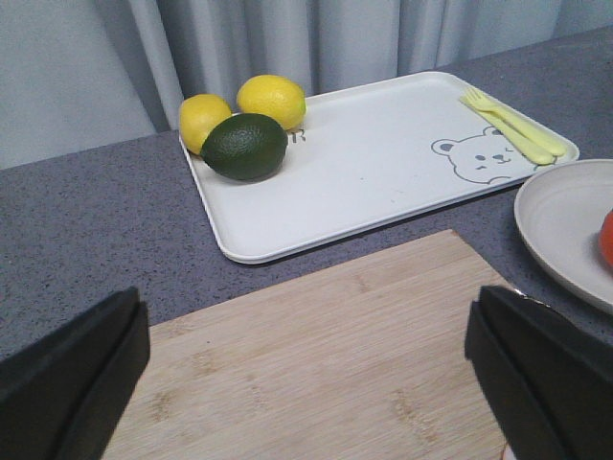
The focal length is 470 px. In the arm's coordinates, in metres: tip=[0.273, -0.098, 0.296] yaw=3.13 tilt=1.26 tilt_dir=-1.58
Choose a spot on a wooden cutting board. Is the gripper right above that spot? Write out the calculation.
Wooden cutting board: at (316, 363)
Spot straight below the gripper: below the picture
Gap right in the picture ≈ 0.009 m
Gap up in the picture ≈ 0.104 m
Picture right, in the arm's axes = (cos(yaw), sin(yaw)) = (cos(3.13), sin(3.13)) = (-1.000, 0.012)
Picture up, in the arm's axes = (-sin(yaw), cos(yaw)) = (-0.012, -1.000)
Move = gap right * picture right + gap up * picture up = 0.009 * (-1.000, 0.012) + 0.104 * (-0.012, -1.000) = (-0.010, -0.104) m
Goal = tip + move = (0.273, -0.098) + (-0.010, -0.104) = (0.263, -0.202) m
Length of the move = sqrt((-0.010)^2 + (-0.104)^2) = 0.104 m
Lined up (within 0.02 m)? 0.104 >= 0.02, so no
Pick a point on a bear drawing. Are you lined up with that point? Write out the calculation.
Bear drawing: at (471, 159)
Spot straight below the gripper: below the picture
Gap right in the picture ≈ 0.176 m
Gap up in the picture ≈ 0.351 m
Picture right, in the arm's axes = (cos(yaw), sin(yaw)) = (cos(3.13), sin(3.13)) = (-1.000, 0.012)
Picture up, in the arm's axes = (-sin(yaw), cos(yaw)) = (-0.012, -1.000)
Move = gap right * picture right + gap up * picture up = 0.176 * (-1.000, 0.012) + 0.351 * (-0.012, -1.000) = (-0.180, -0.349) m
Goal = tip + move = (0.273, -0.098) + (-0.180, -0.349) = (0.093, -0.447) m
Length of the move = sqrt((-0.180)^2 + (-0.349)^2) = 0.393 m
Lined up (within 0.02 m)? 0.393 >= 0.02, so no
